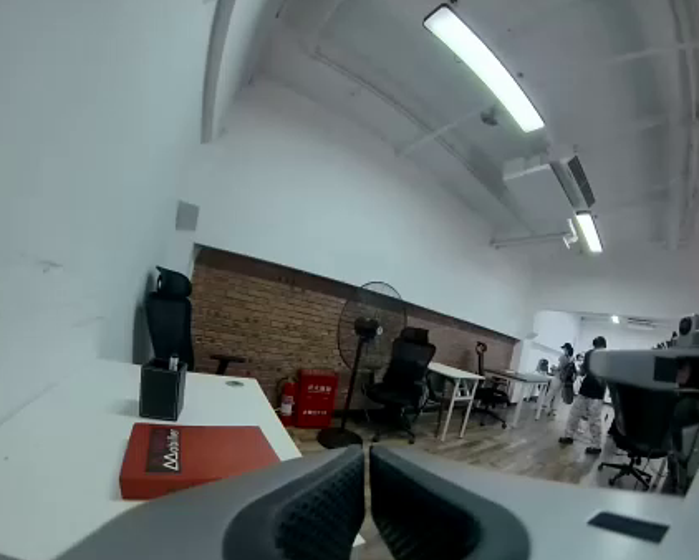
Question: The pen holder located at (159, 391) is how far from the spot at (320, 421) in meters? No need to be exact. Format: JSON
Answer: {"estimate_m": 2.0}

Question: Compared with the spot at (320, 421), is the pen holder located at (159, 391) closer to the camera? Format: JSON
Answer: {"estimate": true}

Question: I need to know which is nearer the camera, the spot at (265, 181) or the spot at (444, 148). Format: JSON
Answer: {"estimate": "spot at (265, 181)"}

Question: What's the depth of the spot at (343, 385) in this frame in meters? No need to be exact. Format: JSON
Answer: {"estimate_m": 2.5}

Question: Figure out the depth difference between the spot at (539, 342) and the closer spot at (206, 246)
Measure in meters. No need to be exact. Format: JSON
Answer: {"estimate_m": 2.5}

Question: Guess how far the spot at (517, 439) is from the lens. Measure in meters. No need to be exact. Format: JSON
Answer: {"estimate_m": 2.3}

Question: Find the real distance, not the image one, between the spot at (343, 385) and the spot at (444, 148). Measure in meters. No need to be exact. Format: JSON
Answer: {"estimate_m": 2.8}

